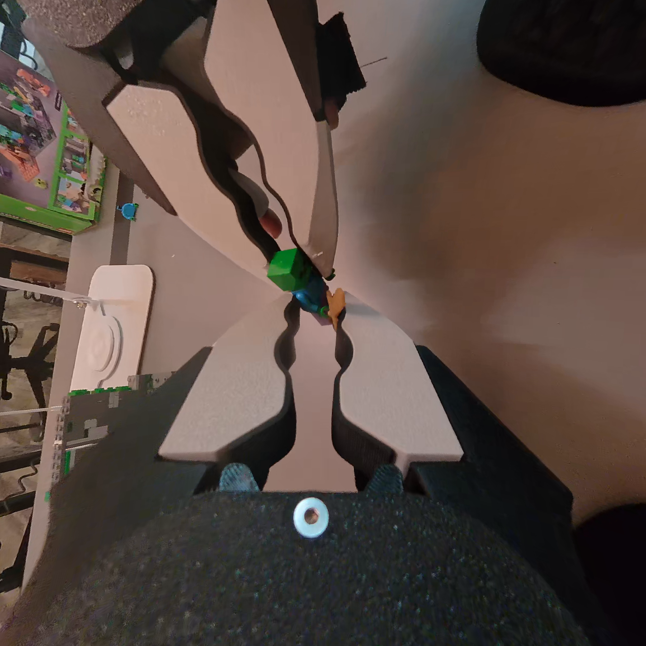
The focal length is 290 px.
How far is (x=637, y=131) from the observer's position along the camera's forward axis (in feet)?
0.486

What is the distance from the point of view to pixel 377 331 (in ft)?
0.338

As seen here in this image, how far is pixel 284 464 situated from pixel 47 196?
1.611ft

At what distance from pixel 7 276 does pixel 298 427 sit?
1708 mm

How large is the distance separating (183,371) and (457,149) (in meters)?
0.211

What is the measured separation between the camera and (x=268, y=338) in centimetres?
9.7

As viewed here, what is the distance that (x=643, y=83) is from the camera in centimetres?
14.1

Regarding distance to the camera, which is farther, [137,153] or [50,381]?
[50,381]

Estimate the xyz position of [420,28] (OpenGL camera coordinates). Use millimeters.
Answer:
(72, 219, -212)

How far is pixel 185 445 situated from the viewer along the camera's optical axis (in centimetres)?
6.3

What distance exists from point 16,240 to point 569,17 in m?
4.098

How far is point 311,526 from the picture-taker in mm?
52

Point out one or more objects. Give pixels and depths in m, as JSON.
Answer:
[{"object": "set box", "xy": [27, 160], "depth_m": 0.379}, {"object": "orange sword", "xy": [336, 301], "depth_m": 0.119}]

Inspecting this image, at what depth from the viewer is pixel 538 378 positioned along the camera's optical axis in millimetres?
158

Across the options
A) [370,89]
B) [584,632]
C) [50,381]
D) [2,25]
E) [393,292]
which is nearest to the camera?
[584,632]

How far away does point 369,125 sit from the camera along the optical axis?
225 millimetres

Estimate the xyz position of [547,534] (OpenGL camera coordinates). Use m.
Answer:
(0.040, -0.037, -0.053)

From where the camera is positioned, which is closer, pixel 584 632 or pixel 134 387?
pixel 584 632
